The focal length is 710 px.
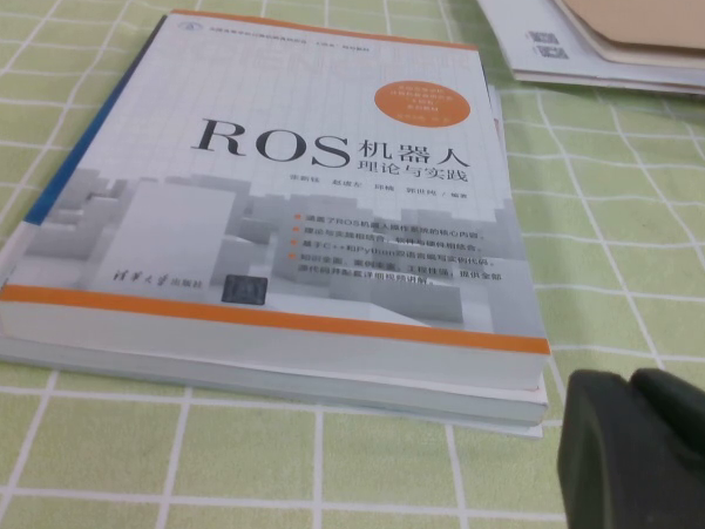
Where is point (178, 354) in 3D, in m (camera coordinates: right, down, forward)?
(-0.063, 0.033, 0.259)

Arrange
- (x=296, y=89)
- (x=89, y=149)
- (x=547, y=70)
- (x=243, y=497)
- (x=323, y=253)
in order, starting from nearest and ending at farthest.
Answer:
(x=243, y=497)
(x=323, y=253)
(x=89, y=149)
(x=296, y=89)
(x=547, y=70)

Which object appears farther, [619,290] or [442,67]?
[442,67]

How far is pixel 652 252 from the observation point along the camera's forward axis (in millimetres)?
343

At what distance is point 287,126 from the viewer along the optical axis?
0.35 m

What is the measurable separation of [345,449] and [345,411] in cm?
1.7

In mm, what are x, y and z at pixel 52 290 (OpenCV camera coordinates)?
(-107, 9, 257)

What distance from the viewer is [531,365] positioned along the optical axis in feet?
0.81

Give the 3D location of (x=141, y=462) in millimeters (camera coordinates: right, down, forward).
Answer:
(-72, 68, 245)

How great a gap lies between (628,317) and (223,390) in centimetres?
17.3

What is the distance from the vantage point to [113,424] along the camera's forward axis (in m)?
0.26

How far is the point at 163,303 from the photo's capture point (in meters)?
0.25

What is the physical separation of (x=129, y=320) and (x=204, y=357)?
0.095 ft

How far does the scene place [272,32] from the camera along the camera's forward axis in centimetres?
43.4

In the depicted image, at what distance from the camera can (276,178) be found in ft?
1.03

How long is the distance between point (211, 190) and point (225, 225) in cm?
2.6

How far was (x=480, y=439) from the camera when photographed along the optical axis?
0.836ft

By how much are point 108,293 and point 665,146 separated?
32.6 cm

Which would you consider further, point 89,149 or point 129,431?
point 89,149

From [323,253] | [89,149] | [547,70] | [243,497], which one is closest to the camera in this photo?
[243,497]

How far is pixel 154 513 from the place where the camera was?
0.23 m

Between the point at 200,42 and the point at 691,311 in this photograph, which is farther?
the point at 200,42

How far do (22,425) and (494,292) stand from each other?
6.91 inches
